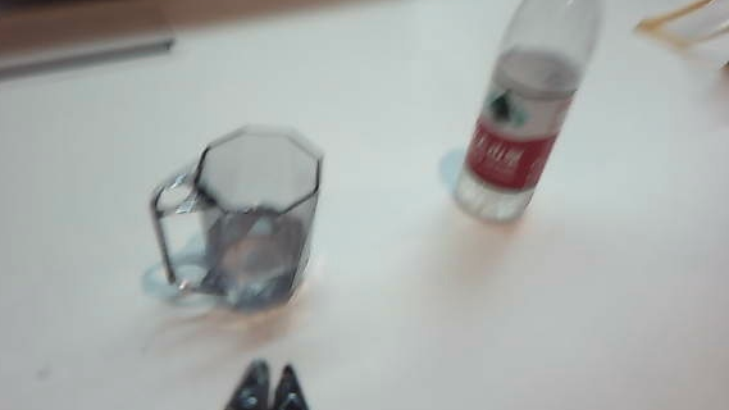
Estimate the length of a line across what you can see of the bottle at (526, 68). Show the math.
Actual size ≈ 5.8 cm
Endpoints: (499, 57), (575, 89)
Size in the image = √((575 − 499)² + (89 − 57)²) = 82 px
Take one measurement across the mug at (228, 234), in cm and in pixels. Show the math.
Actual size ≈ 11.7 cm
Endpoints: (218, 295), (246, 127)
Size in the image = √((246 − 218)² + (295 − 127)²) = 170 px
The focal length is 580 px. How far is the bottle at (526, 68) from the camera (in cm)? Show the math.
Depth = focal length × actual size ÷ size in the image = 580 × 5.8 ÷ 82 = 41.0 cm
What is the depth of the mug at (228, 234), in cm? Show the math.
Depth = focal length × actual size ÷ size in the image = 580 × 11.7 ÷ 170 = 39.9 cm
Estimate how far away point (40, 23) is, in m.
0.670
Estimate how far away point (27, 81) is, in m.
0.587
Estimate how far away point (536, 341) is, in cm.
40.7
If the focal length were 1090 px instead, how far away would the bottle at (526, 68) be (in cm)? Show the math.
Depth = focal length × actual size ÷ size in the image = 1090 × 5.8 ÷ 82 = 77.1 cm
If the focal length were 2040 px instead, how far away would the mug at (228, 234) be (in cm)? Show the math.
Depth = focal length × actual size ÷ size in the image = 2040 × 11.7 ÷ 170 = 140.4 cm
